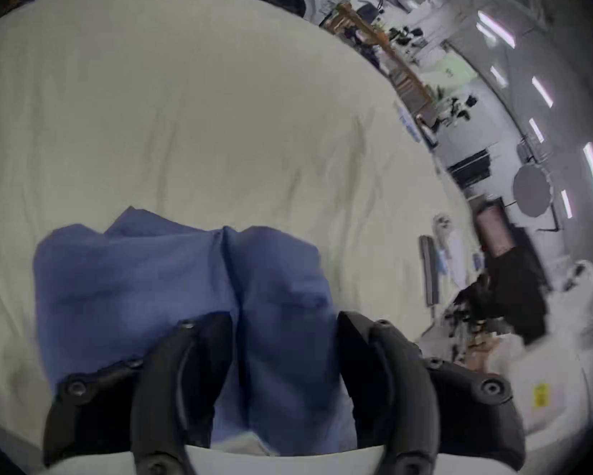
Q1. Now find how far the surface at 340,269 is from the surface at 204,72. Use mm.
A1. 314

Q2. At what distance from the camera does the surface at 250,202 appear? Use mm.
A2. 196

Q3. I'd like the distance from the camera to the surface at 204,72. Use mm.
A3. 189

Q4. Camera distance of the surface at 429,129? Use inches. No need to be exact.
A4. 122

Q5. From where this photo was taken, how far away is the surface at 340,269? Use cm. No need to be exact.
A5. 25

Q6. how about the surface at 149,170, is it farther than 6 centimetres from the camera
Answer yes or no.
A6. Yes.

